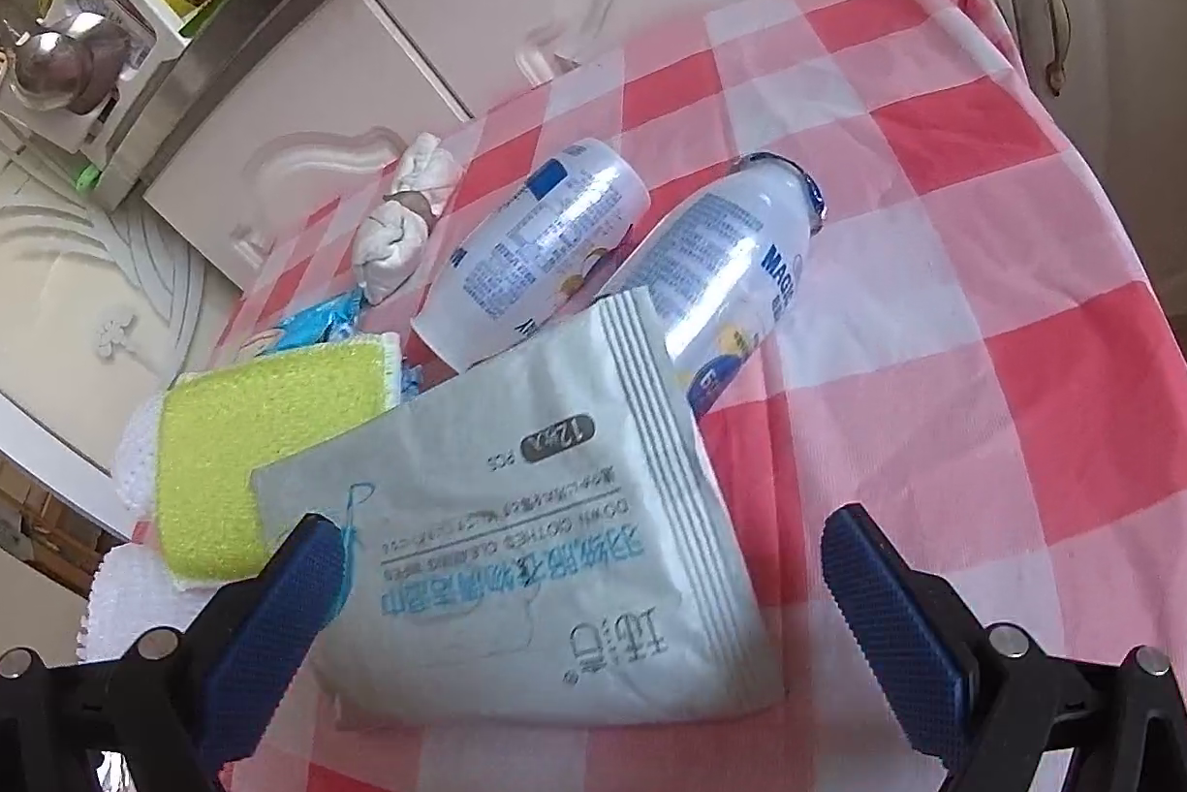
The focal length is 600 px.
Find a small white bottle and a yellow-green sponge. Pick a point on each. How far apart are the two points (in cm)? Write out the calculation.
Small white bottle: at (721, 265), depth ≈ 14.0 cm
Yellow-green sponge: at (231, 422), depth ≈ 19.3 cm
Gap across the image ≈ 17.1 cm
Depth gap = 19.3 - 14.0 = 5.3 cm
Straight-line distance = √(gap across the image² + depth gap²) = √(17.1² + 5.3²) = 17.9 cm
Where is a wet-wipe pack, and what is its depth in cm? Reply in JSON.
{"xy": [543, 554], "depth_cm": 12.4}
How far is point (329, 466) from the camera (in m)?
0.15
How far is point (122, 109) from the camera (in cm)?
41.6
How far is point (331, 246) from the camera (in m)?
0.42
